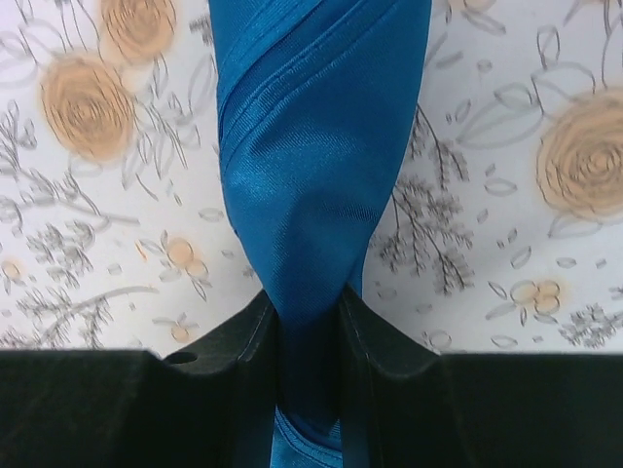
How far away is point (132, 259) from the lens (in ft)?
0.553

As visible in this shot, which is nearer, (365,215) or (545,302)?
(365,215)

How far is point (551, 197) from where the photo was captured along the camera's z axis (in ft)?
0.417

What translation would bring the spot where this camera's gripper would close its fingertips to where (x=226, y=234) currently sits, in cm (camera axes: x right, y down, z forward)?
(-3.3, -2.1, 0.6)

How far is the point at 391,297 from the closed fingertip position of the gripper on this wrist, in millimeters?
33

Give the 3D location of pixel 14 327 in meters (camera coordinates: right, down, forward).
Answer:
(-0.156, 0.047, 0.199)

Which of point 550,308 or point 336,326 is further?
point 550,308

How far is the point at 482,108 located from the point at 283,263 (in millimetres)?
80

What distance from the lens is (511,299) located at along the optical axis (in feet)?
0.468

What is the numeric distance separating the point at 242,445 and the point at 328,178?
0.068 metres

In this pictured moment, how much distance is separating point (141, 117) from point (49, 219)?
70 mm

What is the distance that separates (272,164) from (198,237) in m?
0.069

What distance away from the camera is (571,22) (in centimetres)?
10.9

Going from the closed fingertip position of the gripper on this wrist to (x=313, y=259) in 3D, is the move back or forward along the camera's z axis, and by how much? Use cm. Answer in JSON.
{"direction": "back", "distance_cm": 3.8}

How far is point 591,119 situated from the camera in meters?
0.117

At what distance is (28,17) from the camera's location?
138 millimetres

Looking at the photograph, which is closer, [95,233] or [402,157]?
[402,157]

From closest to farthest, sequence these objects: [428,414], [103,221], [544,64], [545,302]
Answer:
[428,414] < [544,64] < [545,302] < [103,221]

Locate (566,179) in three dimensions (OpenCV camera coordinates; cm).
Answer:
(8.3, -1.9, 12.4)

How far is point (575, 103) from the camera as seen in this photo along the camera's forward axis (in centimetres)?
11.6

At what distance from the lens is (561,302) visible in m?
0.140

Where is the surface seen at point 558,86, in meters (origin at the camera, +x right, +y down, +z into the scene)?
(0.075, -0.046, 0.115)

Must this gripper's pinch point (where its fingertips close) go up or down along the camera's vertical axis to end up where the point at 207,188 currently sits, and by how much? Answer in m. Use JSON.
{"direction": "up", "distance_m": 0.038}

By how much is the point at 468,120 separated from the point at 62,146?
156 mm

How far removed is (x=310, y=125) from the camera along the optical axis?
102 millimetres

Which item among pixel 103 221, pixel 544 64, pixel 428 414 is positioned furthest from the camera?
pixel 103 221

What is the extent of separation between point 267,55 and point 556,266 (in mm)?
120
